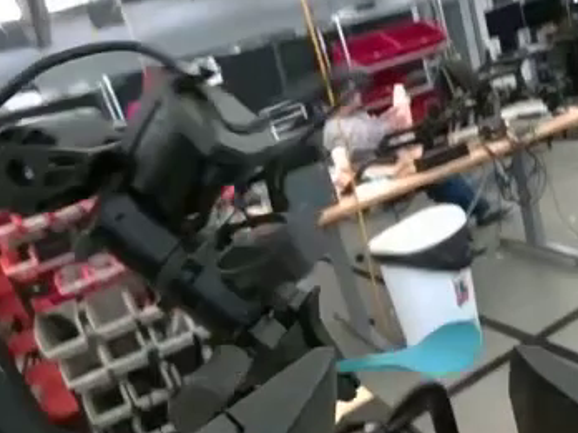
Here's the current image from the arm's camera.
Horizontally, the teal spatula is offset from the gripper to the right.
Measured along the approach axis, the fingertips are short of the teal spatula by twenty-one centimetres.
